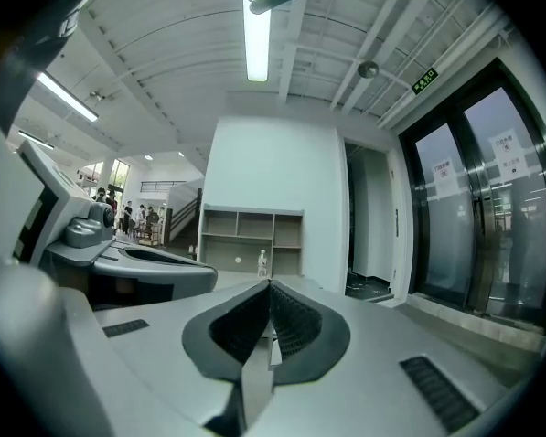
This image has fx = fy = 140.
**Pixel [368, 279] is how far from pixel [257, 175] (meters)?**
about 2.53 m

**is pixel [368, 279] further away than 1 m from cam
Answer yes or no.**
yes

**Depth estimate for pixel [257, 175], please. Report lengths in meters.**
about 1.32 m

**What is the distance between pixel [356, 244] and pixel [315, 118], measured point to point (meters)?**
about 2.35 m

